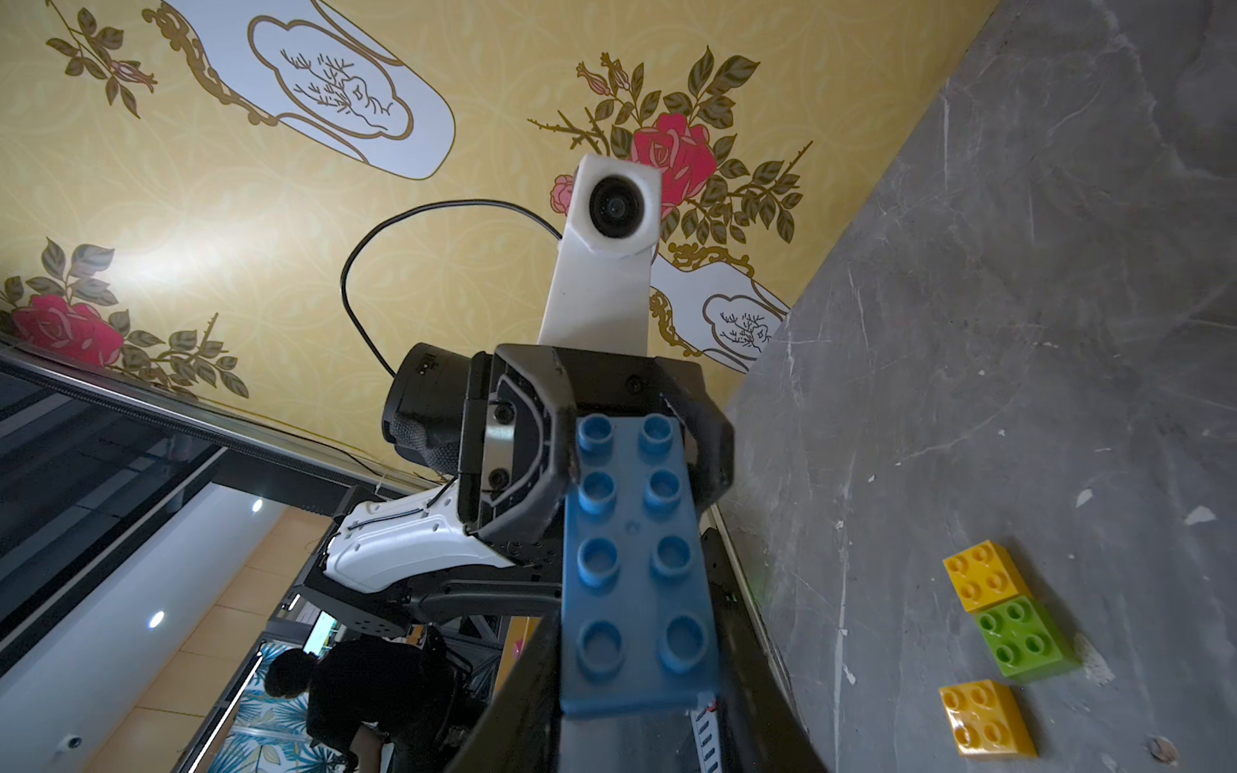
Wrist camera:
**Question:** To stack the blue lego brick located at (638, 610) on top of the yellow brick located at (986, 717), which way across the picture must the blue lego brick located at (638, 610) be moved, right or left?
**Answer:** right

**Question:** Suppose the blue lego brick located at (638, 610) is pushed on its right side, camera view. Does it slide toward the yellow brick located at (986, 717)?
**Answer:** no

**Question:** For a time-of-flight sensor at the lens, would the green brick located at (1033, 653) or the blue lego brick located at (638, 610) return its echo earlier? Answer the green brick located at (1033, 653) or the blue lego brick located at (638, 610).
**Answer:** the blue lego brick

